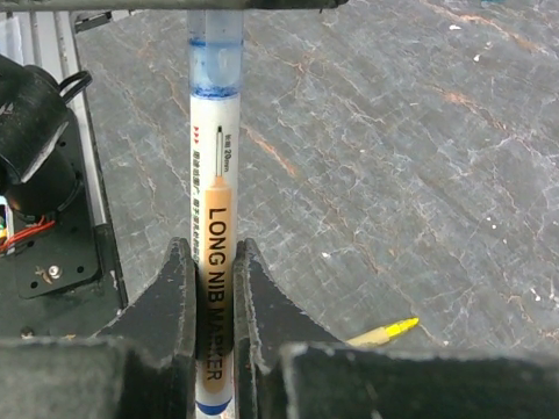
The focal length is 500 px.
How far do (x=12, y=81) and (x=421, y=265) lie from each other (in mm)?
327

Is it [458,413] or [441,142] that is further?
[441,142]

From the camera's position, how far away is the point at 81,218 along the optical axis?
0.420 metres

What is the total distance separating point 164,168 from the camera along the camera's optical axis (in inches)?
17.95

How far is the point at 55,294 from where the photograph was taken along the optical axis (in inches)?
15.47

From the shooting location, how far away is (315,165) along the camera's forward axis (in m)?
0.447

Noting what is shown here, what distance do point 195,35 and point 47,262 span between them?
0.359 meters

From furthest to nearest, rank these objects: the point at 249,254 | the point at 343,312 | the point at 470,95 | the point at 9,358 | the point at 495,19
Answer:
the point at 495,19 > the point at 470,95 > the point at 343,312 > the point at 249,254 > the point at 9,358

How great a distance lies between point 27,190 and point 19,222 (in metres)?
0.054

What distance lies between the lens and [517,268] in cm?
39.1

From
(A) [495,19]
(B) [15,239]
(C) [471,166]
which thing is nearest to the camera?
(B) [15,239]

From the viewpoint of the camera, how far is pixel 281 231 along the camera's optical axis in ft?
1.364

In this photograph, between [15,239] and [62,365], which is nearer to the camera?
[62,365]

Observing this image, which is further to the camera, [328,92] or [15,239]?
[328,92]

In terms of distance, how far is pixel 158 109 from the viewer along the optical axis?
49.3 centimetres

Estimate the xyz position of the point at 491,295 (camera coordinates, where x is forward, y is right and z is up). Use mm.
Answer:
(382, 151, -62)

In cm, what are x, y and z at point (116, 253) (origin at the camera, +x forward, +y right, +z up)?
(41.9, -14.0, -3.8)

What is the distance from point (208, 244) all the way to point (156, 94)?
1.376 ft

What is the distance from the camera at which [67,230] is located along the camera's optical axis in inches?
16.36

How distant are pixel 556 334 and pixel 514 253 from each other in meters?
0.062

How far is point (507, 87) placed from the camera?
0.479m

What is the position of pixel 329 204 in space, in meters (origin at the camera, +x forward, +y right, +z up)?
(0.426, 0.040, 0.004)

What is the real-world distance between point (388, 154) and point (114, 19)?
374 mm
